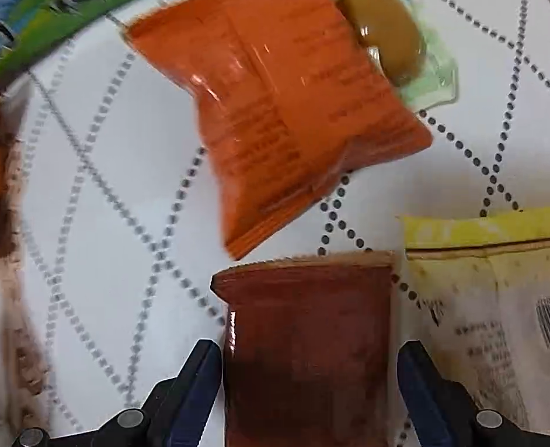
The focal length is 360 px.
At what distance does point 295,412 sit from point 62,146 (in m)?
0.14

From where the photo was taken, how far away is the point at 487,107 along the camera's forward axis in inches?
4.31

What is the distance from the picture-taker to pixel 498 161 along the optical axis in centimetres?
10.6

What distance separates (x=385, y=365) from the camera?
10.1 centimetres

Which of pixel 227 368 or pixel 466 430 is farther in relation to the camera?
pixel 227 368

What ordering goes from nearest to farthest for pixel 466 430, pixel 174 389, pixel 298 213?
1. pixel 466 430
2. pixel 174 389
3. pixel 298 213

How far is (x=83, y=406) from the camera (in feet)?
0.40

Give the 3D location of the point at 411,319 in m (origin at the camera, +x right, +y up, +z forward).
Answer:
(0.041, -0.029, 0.102)

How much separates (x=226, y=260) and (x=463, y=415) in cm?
8.4

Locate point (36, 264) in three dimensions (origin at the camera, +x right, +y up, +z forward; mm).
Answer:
(-108, -16, 136)

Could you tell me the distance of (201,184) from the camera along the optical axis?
0.12m

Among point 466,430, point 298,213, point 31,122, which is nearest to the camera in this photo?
point 466,430

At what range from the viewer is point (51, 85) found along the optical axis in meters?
0.15

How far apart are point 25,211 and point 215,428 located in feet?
0.42

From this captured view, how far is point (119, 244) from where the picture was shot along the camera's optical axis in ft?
0.42

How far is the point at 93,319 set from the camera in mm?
125

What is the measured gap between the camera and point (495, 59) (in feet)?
0.37

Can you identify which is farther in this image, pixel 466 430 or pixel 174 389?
pixel 174 389

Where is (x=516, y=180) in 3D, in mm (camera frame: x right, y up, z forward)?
(82, 17, 104)

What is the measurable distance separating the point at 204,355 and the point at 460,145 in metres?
0.11

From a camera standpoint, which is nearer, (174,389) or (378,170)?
(174,389)

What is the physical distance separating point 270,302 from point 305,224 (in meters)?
0.03
